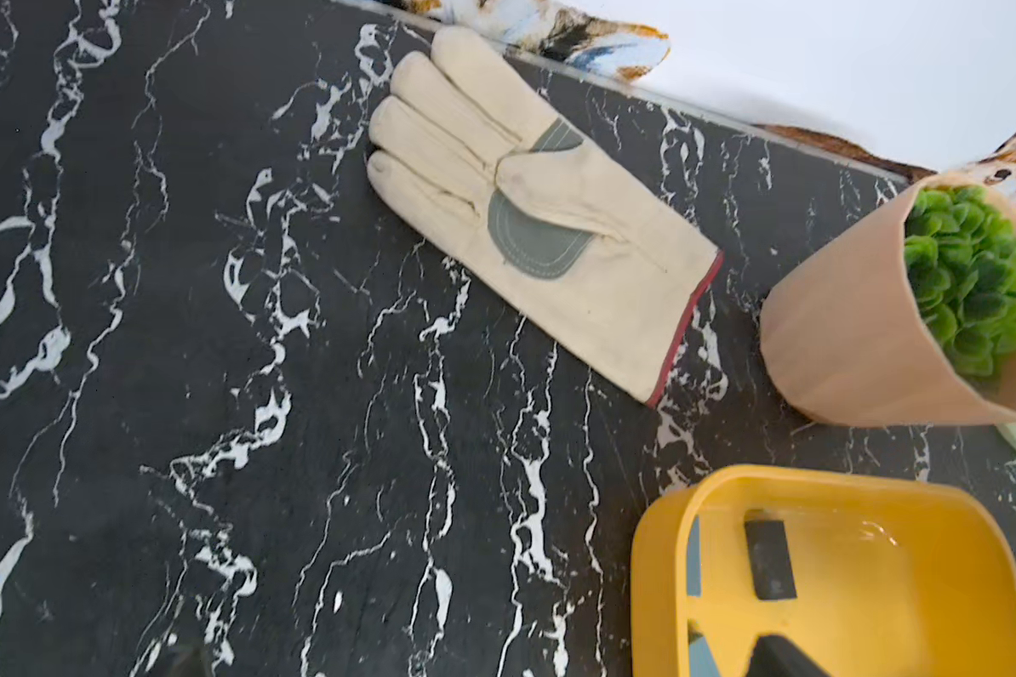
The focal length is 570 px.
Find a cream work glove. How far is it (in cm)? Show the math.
Position in the image: (491, 175)
Opposite edges: (391, 83), (679, 339)
Apparent span = √((679 − 391)² + (339 − 83)²) = 385 px
True span ≈ 24.2 cm
Depth = focal length × true span ÷ apparent span = 570 × 24.2 ÷ 385 = 35.8 cm
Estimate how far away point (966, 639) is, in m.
0.360
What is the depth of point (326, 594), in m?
0.284
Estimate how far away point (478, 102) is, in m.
0.375
